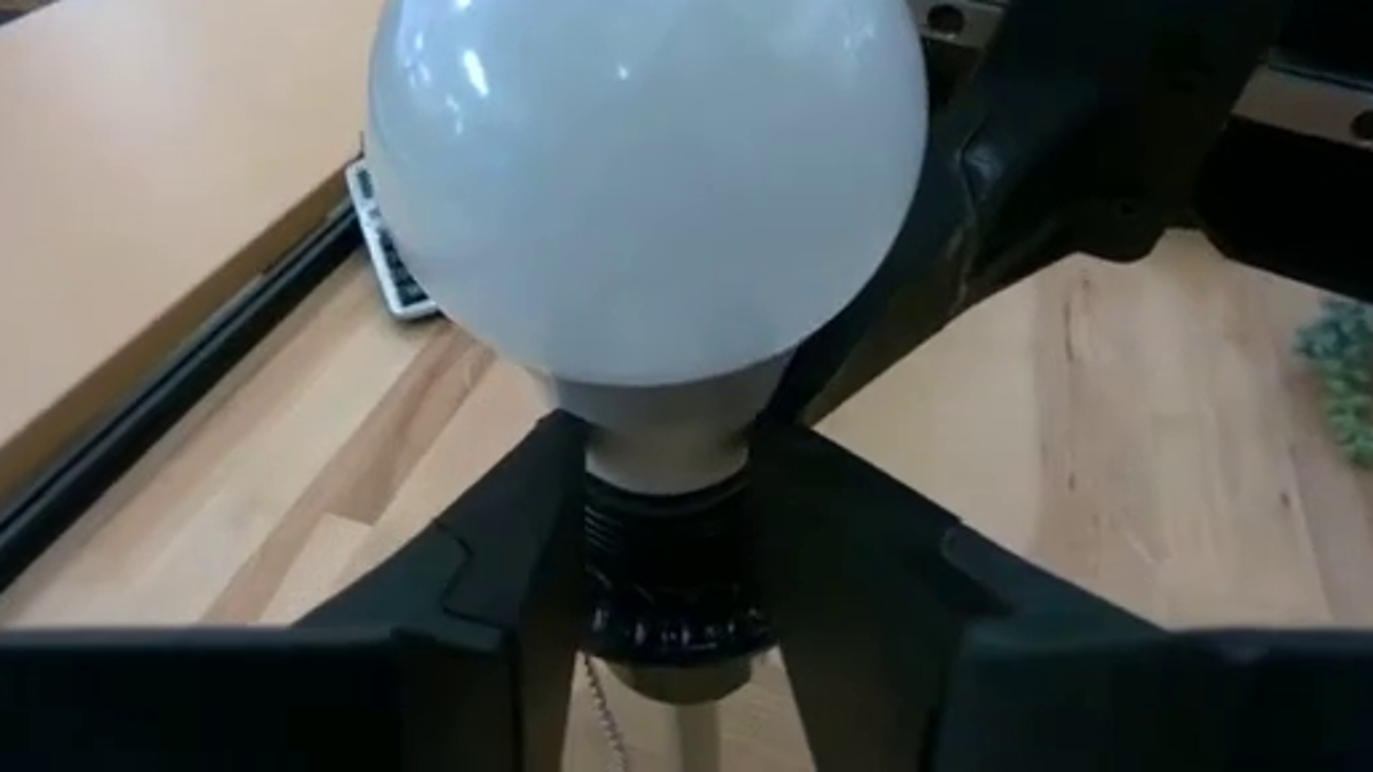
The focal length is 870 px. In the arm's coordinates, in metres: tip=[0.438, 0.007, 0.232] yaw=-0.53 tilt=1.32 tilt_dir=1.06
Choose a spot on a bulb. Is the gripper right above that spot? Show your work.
Bulb: pixel (650, 105)
Where the gripper would land: (672, 448)
Error right in the image ≈ -0.001 m
Error up in the image ≈ -0.011 m, ignoring height (the point only appears above the landing spot because of the viewpoint)
Image right, in the arm's axes = (cos(yaw), sin(yaw)) = (cos(-0.53), sin(-0.53)) = (0.863, -0.506)
Image up, in the arm's axes = (-sin(yaw), cos(yaw)) = (0.506, 0.863)
Move = error right × image right + error up × image up = -0.001 × (0.863, -0.506) + (-0.011) × (0.506, 0.863) = (-0.006, -0.009) m
New position = tip + move = (0.438, 0.007) + (-0.006, -0.009) = (0.432, -0.002) m
Distance to move = √((-0.006)² + (-0.009)²) = 0.011 m
Lined up (within 0.02 m)? 0.011 < 0.02, so yes
